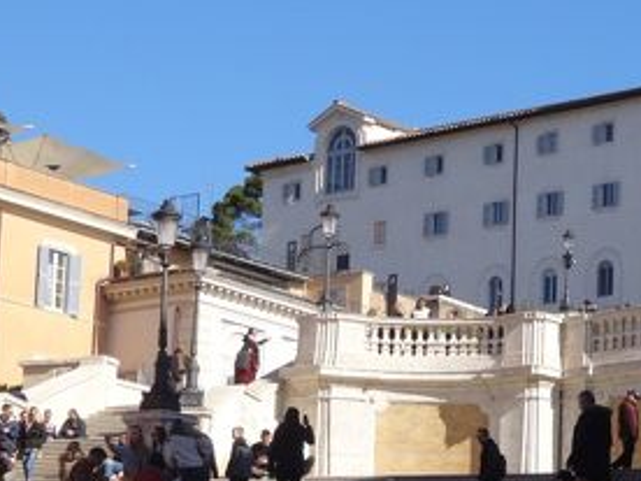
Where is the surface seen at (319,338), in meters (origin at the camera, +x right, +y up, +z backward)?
(-0.02, -1.69, -49.60)

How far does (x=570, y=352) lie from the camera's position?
4866 cm

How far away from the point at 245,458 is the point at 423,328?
16085 mm

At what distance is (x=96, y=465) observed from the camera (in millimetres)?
31611

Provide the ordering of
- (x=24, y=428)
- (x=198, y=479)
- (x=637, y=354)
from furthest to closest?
1. (x=637, y=354)
2. (x=24, y=428)
3. (x=198, y=479)

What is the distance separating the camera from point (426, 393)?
49296 millimetres

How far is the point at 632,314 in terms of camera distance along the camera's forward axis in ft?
158

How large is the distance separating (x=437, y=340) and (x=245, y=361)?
4951mm

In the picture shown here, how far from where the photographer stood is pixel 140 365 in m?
63.5

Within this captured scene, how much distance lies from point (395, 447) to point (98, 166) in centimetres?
2298

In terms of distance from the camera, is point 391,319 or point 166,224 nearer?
point 166,224

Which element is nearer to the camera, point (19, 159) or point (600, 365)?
point (600, 365)

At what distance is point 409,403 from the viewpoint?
49.4 metres

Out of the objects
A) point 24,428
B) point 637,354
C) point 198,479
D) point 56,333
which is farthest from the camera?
point 56,333

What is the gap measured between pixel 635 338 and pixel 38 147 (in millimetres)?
25691

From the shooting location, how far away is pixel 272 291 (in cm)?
6833

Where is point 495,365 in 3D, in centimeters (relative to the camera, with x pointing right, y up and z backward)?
(302, -216, -4920)

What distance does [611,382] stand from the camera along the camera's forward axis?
47.7 meters

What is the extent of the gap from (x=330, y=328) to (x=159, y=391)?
40.0ft

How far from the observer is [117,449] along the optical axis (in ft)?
119

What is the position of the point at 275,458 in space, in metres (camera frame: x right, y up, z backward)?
(-0.51, -2.45, -32.07)

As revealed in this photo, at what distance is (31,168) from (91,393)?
15954mm

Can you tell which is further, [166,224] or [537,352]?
[537,352]
